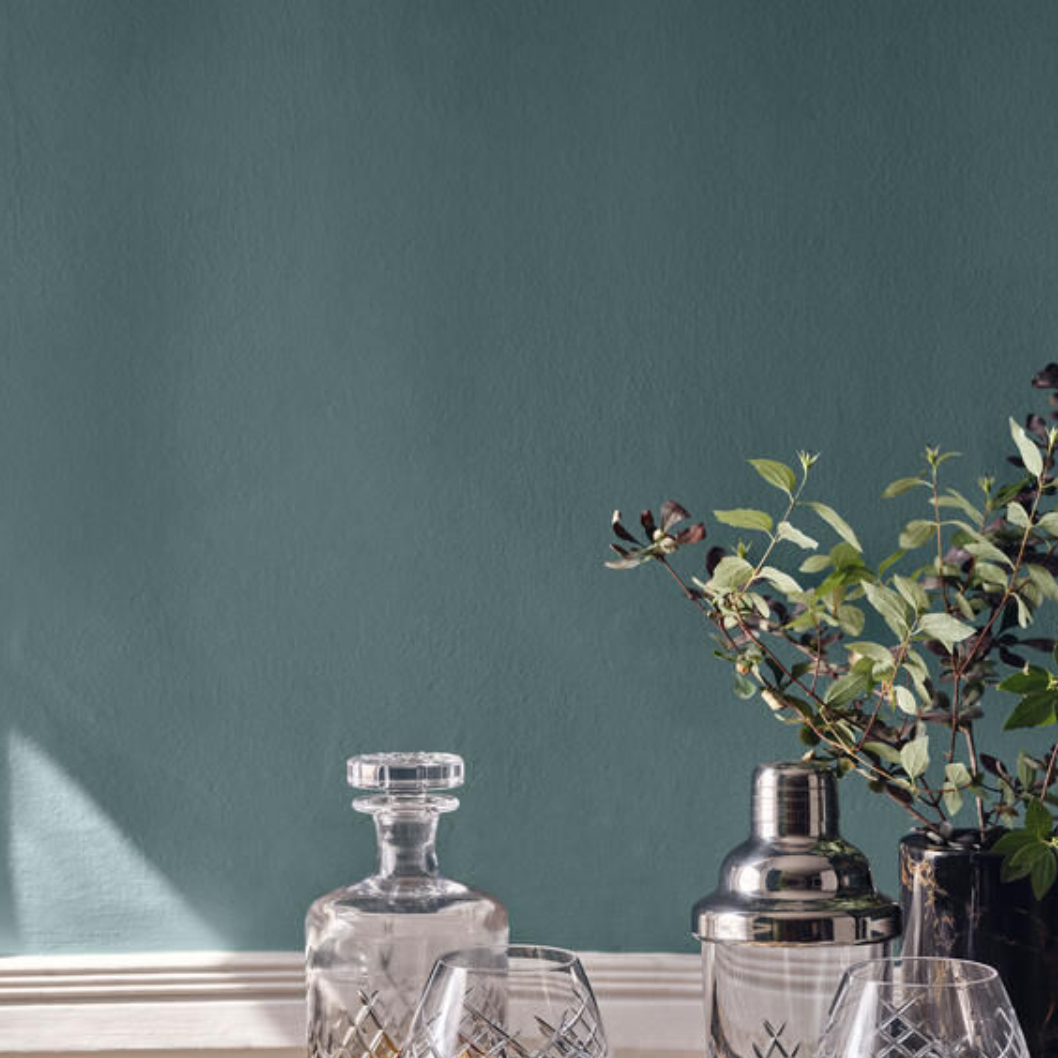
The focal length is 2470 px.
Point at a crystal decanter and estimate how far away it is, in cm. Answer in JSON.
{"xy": [383, 989], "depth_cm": 127.1}
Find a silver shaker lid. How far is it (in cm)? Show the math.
Location: (796, 871)
Edges: (785, 762), (801, 942)
Apparent size = √((801 - 785)² + (942 - 762)²) = 181 px
Real size ≈ 9.2 cm
Distance = focal length × real size / apparent size = 2470 × 9.2 / 181 = 125.5 cm
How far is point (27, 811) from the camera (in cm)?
151.1
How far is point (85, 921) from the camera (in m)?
1.514
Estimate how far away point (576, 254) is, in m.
1.483
